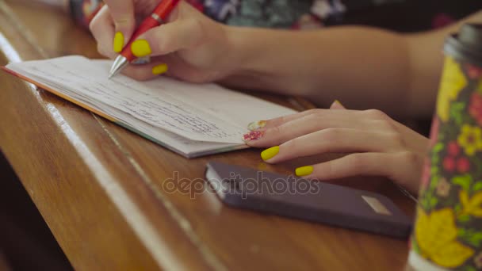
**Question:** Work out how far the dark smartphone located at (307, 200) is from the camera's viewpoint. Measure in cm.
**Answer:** 42.6 centimetres.

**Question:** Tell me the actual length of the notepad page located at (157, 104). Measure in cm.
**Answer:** 20.0 centimetres.

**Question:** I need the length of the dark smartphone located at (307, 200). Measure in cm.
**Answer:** 11.7 centimetres.

